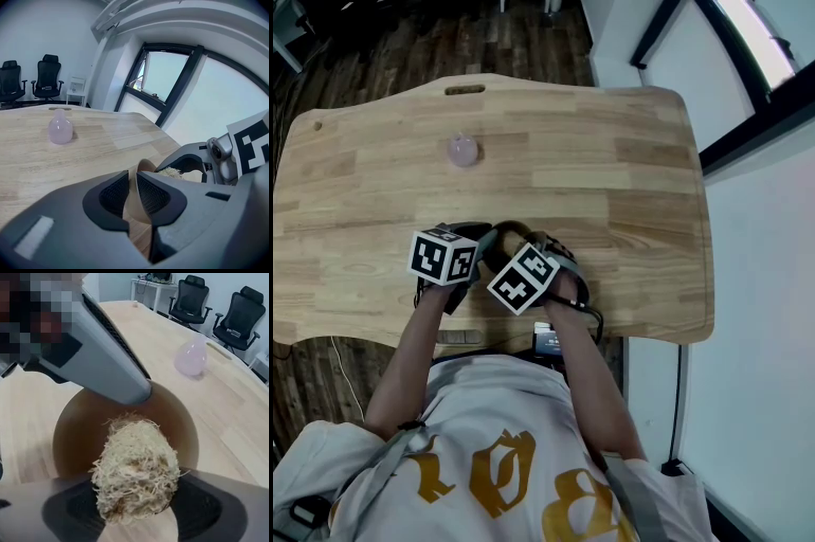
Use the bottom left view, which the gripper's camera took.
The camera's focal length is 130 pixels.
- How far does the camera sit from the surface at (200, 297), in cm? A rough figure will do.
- Maybe 157 cm.
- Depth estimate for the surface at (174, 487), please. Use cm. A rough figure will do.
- About 8 cm from the camera.
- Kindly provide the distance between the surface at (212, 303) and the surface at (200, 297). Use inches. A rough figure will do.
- About 9 in apart.
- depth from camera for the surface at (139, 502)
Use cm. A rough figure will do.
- I'd say 8 cm.
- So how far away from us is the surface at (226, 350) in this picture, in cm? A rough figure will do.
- The surface at (226, 350) sits about 42 cm away.
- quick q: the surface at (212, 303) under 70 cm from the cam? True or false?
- False.
